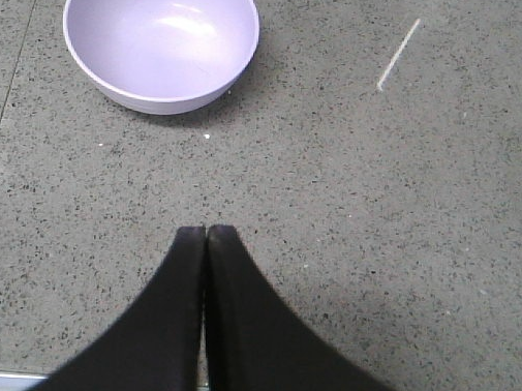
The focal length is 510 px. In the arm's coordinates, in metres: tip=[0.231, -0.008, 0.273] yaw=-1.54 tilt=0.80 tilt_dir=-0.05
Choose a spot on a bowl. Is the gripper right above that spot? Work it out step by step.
Bowl: at (161, 23)
Where the gripper would land: (173, 327)
Offset right in the image ≈ -0.017 m
Offset up in the image ≈ 0.222 m
Image right, in the arm's axes = (cos(yaw), sin(yaw)) = (cos(-1.54), sin(-1.54)) = (0.031, -1.000)
Image up, in the arm's axes = (-sin(yaw), cos(yaw)) = (1.000, 0.031)
Move = offset right × image right + offset up × image up = -0.017 × (0.031, -1.000) + 0.222 × (1.000, 0.031) = (0.221, 0.024) m
New position = tip + move = (0.231, -0.008) + (0.221, 0.024) = (0.452, 0.016) m
Distance to move = √(0.221² + 0.024²) = 0.222 m
Lined up (within 0.02 m)? 0.222 ≥ 0.02, so no
